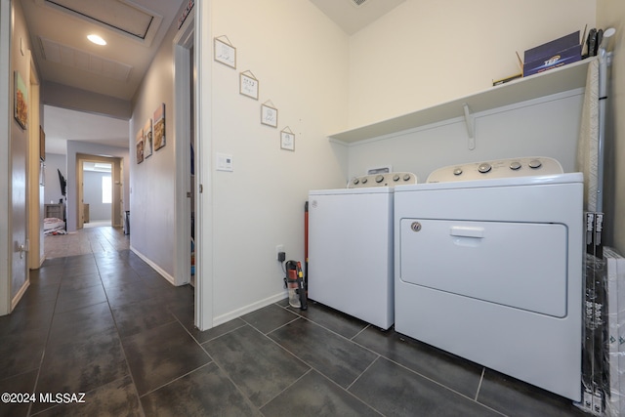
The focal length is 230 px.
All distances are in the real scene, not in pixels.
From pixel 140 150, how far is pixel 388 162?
333cm

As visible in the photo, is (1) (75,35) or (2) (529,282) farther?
(1) (75,35)

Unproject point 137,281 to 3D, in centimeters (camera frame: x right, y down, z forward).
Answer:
(-167, 70, 217)

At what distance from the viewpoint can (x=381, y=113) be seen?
2.07m

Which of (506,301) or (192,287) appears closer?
(506,301)

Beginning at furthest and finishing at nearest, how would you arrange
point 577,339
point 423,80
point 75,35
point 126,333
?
point 75,35
point 423,80
point 126,333
point 577,339

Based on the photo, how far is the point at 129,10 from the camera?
205 centimetres

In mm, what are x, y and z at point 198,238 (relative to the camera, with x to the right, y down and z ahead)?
(-665, 177, 1337)

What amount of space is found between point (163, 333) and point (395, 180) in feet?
6.02

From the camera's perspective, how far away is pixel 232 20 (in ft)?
4.77

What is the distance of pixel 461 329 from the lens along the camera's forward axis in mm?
1044

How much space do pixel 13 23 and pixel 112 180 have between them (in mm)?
7080

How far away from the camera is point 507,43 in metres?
1.47

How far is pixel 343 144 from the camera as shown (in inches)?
89.0

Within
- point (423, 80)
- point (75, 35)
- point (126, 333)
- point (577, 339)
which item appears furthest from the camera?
point (75, 35)

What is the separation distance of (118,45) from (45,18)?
1.73 ft

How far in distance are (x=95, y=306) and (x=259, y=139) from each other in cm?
168

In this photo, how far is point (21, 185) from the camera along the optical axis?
1.83m

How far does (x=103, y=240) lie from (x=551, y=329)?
20.6 feet

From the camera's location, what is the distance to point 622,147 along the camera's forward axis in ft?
2.98

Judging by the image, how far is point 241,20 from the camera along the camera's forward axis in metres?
1.50

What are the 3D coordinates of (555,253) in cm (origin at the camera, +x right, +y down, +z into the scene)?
(90, 17, 85)

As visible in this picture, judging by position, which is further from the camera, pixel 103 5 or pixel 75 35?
pixel 75 35
